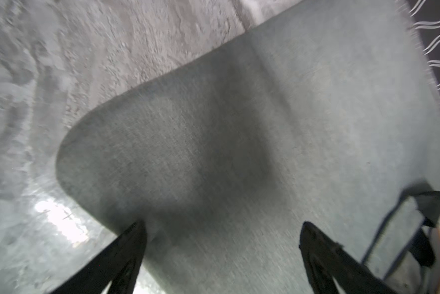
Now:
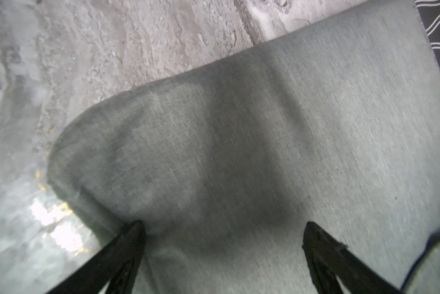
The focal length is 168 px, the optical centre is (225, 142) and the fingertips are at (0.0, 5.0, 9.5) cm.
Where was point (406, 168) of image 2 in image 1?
[378, 136]
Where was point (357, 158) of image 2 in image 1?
[329, 132]
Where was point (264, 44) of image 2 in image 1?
[250, 34]
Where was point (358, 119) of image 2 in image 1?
[330, 97]
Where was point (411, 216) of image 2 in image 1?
[383, 177]
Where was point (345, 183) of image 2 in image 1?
[319, 154]
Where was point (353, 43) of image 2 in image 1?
[324, 25]
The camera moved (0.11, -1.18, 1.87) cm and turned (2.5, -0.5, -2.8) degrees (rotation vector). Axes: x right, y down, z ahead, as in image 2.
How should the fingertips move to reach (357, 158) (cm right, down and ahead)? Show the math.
Match in image 1: (329, 132)
Lens distortion: small, but non-square pixels can throw off triangulation
Depth ≈ 13.1 cm
Right of the camera = (x - centre x) * depth / focal length = (357 - 225) * 13.1 / 168 = 10.3 cm
Down from the camera = (y - centre y) * depth / focal length = (158 - 142) * 13.1 / 168 = 1.2 cm
Offset = (right, down, depth) - fingertips = (10.3, 1.2, 13.1) - (0.0, 5.0, 9.5) = (10.3, -3.8, 3.6) cm
Is that point where the fingertips would close? no
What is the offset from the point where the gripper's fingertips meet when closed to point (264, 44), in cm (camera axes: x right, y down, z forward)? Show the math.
Match in image 1: (250, 34)
Lens distortion: small
Corrected for the turn = (250, 34) rotated by (-2.5, 0.5, 2.8) degrees = (256, 45)
Disparity in x = 256 - 264 = -8 px, too small to triangulate
Depth ≈ 13.5 cm
Right of the camera ≈ 3.2 cm
Down from the camera ≈ -7.3 cm
Offset = (right, down, depth) - fingertips = (3.2, -7.3, 13.5) - (0.0, 5.0, 9.5) = (3.2, -12.3, 4.0) cm
Is that point where the fingertips would close? no
